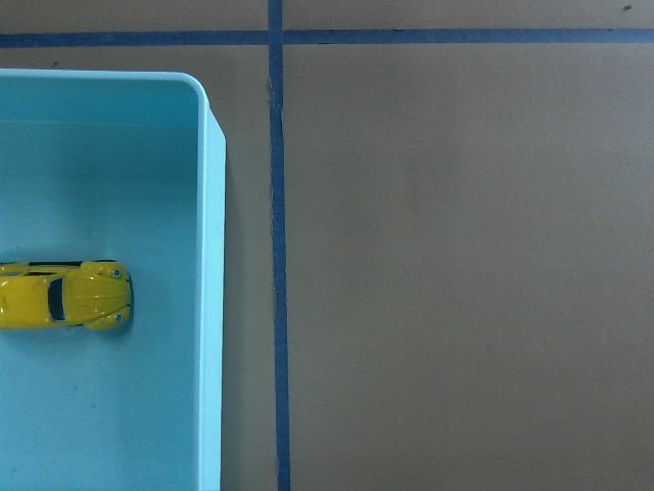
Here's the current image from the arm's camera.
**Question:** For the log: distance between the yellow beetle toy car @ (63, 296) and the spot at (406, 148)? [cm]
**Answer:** 26.5 cm.

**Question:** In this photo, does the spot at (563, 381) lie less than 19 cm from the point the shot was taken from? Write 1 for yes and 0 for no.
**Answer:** 0

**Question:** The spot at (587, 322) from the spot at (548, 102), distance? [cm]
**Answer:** 17.3 cm.

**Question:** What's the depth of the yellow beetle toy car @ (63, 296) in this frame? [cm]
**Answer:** 32.4 cm.

